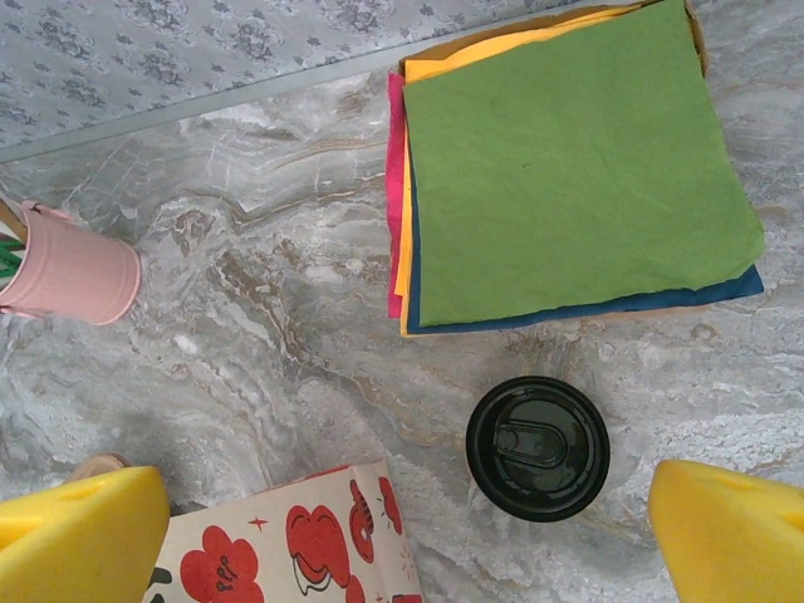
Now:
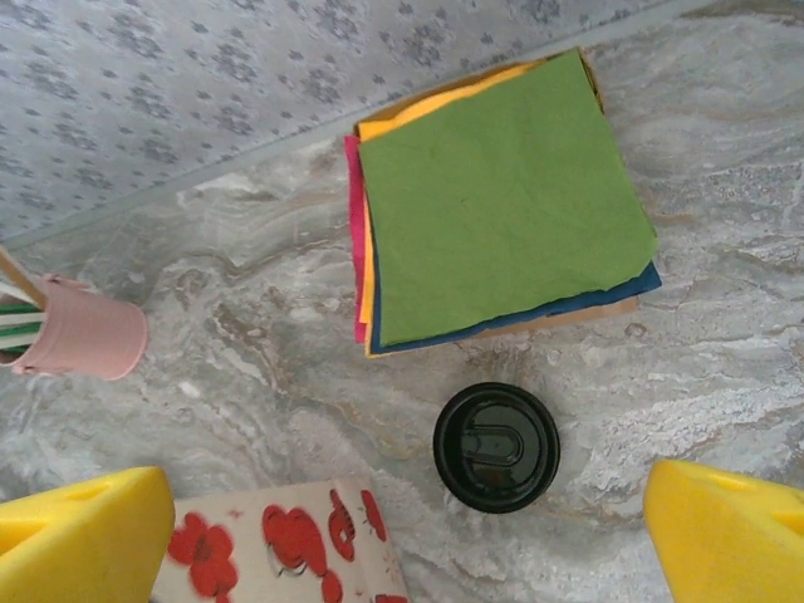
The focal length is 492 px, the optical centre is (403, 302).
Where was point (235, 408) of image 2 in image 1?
[237, 371]
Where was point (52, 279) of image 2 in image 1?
[33, 207]
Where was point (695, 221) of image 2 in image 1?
[787, 216]
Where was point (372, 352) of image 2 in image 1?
[409, 331]
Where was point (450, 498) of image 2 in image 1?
[475, 493]
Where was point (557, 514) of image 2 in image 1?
[594, 523]
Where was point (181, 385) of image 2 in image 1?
[177, 338]
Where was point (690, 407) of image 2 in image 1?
[757, 424]
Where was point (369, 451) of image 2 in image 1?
[388, 433]
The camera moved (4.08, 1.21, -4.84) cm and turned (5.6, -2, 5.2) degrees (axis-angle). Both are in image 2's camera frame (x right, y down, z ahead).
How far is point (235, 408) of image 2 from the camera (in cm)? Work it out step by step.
Same point in image 1: (237, 371)
Lens distortion: small
Without the rotation = (237, 371) rotated by (-5.6, 2, -5.2) degrees = (262, 434)
Disparity in x = 262 - 235 = 27 px
Pixels from centre = 262 - 403 = -141 px
Depth = (focal length * move right - pixels from centre * move ahead) / disparity = (492 * 4.08 - (-141) * (-4.84)) / 27 = (2007.36 - 682.44) / 27 = 1324.92 / 27 = 49.1 cm
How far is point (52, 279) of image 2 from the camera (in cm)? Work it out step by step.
Same point in image 1: (33, 207)
Lens distortion: small
Without the rotation = (33, 207) rotated by (-5.6, 2, -5.2) degrees = (58, 290)
Disparity in y = 290 - 279 = 11 px
Pixels from centre = 290 - 302 = -12 px
Depth = (focal length * move down - pixels from centre * move ahead) / disparity = (492 * 1.21 - (-12) * (-4.84)) / 11 = (595.32 - 58.08) / 11 = 537.24 / 11 = 48.8 cm
